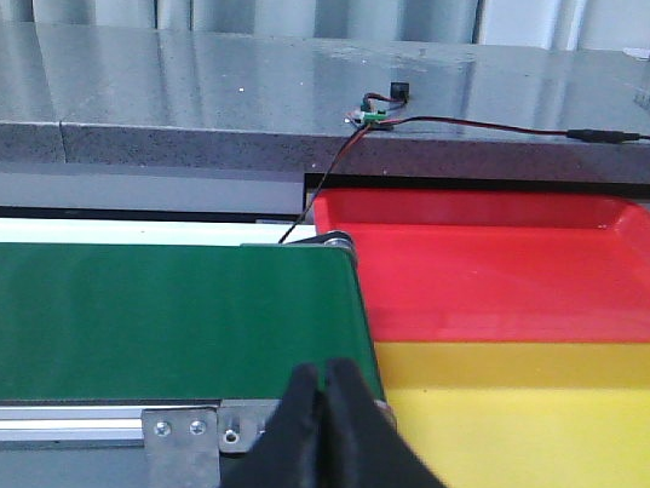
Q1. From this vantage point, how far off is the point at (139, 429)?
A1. 10.5 in

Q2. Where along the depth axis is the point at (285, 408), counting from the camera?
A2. 3.7 in

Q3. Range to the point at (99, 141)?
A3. 21.5 in

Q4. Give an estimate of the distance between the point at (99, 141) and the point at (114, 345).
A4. 11.9 in

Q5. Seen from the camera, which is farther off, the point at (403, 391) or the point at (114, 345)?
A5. the point at (403, 391)

